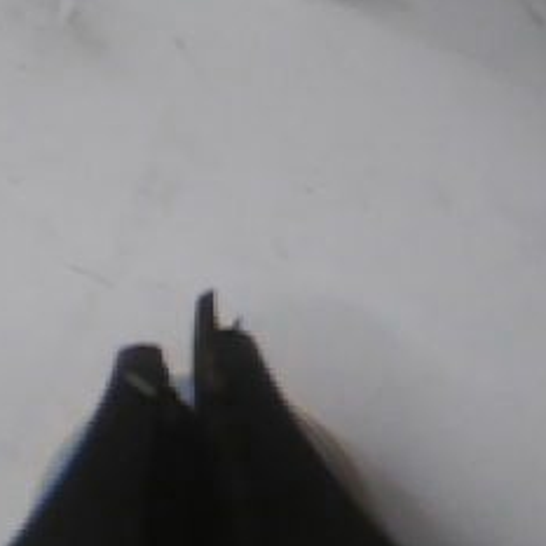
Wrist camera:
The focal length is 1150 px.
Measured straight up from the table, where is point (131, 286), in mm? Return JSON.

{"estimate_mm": 0}

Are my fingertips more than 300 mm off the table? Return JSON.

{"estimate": false}

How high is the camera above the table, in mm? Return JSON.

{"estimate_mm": 236}

